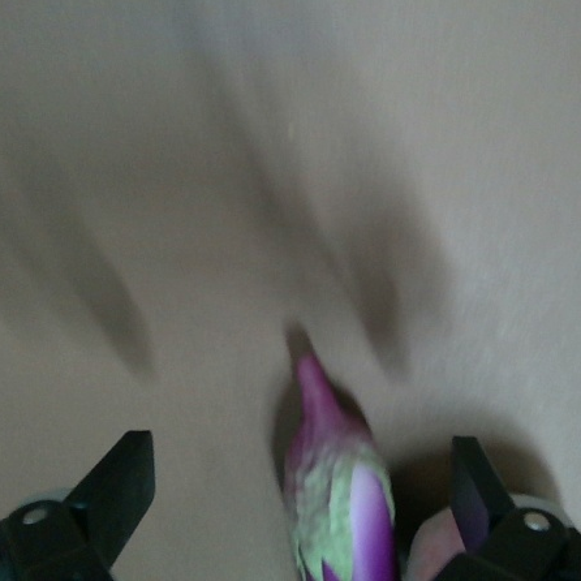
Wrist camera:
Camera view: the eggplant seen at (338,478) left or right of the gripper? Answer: Right.
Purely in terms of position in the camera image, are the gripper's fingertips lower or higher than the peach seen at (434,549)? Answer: Higher.
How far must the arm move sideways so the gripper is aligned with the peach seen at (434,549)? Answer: Right by 44 mm.
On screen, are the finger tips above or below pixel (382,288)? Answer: Below.
